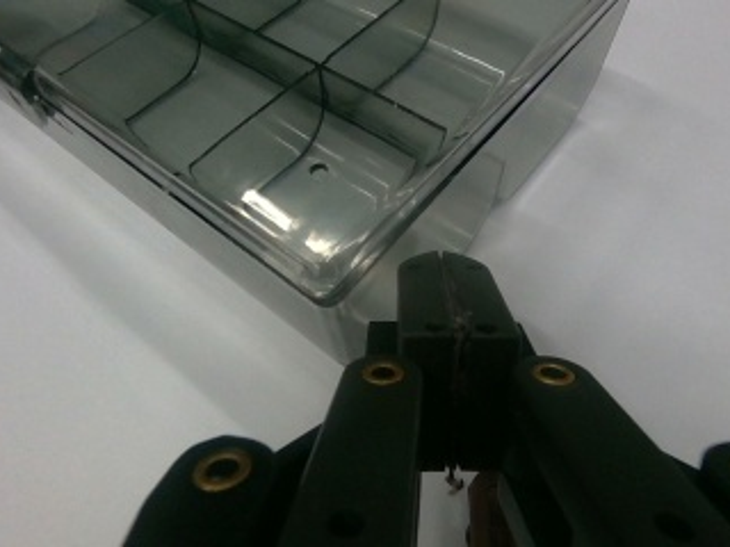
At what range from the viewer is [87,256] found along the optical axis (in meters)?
0.148

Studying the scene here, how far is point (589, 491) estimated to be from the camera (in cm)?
5.0

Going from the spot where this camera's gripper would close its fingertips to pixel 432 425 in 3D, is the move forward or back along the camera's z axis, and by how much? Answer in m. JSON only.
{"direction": "back", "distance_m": 0.033}

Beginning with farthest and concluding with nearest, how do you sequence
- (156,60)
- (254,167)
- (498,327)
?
(156,60) > (254,167) > (498,327)

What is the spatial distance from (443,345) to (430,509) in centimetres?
3.4

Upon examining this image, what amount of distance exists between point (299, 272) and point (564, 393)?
0.050m

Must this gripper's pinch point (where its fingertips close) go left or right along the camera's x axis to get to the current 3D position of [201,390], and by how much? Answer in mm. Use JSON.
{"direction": "left", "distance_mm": 55}

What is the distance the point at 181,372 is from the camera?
12.8cm

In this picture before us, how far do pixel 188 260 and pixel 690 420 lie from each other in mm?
137

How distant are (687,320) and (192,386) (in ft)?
0.421

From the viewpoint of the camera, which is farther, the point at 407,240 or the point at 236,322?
the point at 236,322

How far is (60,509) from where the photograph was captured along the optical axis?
0.373 feet

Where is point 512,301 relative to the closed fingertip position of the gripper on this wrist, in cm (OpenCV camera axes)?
(2.5, 0.1, 1.9)

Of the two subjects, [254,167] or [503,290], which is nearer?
[503,290]

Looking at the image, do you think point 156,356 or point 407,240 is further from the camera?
point 156,356

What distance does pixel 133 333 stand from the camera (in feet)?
0.441

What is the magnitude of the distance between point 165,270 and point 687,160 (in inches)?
6.43

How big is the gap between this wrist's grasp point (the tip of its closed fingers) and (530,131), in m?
0.051

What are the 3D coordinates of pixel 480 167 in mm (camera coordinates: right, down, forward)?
(25, -23, 106)

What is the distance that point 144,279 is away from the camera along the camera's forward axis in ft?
0.469

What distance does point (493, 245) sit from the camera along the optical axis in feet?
0.462

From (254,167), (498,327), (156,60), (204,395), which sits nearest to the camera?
(498,327)

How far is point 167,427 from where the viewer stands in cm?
12.1

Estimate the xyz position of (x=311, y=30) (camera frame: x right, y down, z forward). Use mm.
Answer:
(-21, -94, 193)

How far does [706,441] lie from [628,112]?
108mm

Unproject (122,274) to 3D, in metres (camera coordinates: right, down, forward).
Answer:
(-0.069, 0.000, 0.144)

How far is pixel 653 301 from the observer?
5.05 inches
